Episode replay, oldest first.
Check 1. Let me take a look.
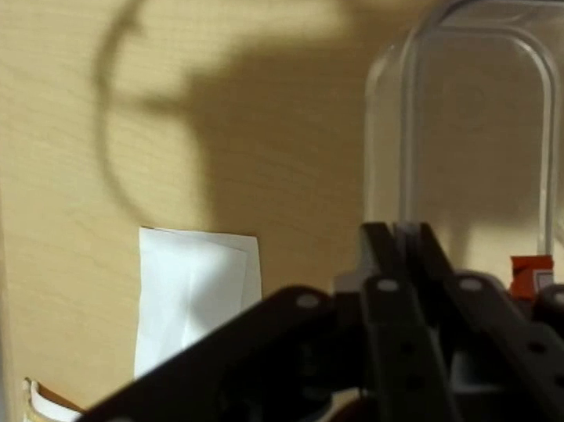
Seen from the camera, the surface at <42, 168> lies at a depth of 0.464 meters.
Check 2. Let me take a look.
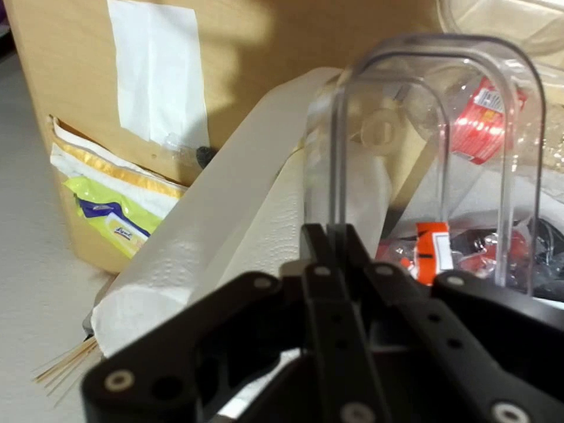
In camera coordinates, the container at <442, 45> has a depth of 0.172 meters.
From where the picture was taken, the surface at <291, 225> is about 0.239 meters away.
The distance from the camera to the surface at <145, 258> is 0.234 meters.
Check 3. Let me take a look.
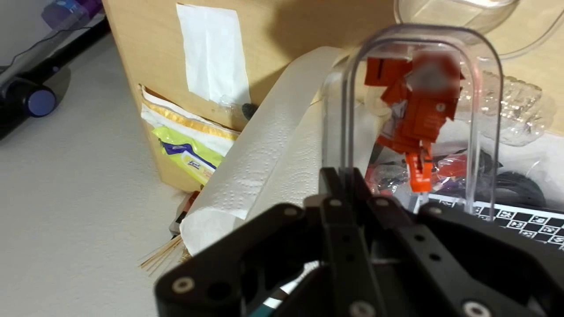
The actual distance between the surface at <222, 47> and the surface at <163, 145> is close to 0.275 meters.
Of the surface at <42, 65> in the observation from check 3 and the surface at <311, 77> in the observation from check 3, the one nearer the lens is the surface at <311, 77> in the observation from check 3.
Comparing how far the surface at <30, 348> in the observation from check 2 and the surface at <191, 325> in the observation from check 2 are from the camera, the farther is the surface at <30, 348> in the observation from check 2.
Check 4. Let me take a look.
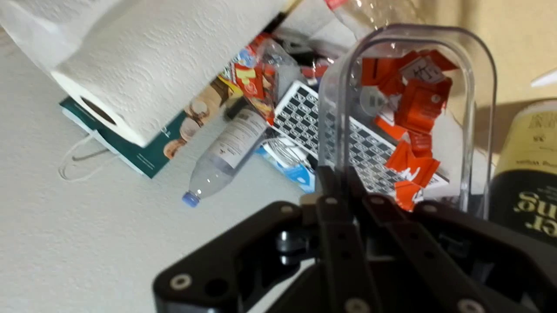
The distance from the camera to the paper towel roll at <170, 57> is 0.319 meters.
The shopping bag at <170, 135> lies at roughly 0.656 meters from the camera.
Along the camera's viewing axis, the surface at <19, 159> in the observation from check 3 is 0.923 meters out.
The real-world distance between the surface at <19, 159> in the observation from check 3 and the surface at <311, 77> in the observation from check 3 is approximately 0.963 meters.
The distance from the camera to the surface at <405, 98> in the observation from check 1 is 0.154 meters.
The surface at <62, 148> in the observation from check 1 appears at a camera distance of 0.450 meters.
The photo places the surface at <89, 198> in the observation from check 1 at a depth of 0.457 meters.
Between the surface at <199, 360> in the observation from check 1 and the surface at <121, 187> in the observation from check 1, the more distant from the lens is the surface at <121, 187> in the observation from check 1.
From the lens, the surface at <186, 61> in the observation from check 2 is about 0.436 meters away.
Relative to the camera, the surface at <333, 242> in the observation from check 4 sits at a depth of 0.094 meters.
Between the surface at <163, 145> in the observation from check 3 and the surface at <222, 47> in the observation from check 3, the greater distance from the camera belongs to the surface at <163, 145> in the observation from check 3.
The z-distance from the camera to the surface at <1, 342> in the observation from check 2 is 0.697 meters.
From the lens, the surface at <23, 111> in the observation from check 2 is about 1.078 meters away.
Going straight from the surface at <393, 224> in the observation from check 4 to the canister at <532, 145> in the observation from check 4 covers 0.308 meters.
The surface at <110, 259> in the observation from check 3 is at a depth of 0.764 meters.
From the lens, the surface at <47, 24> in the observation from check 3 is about 1.110 meters away.
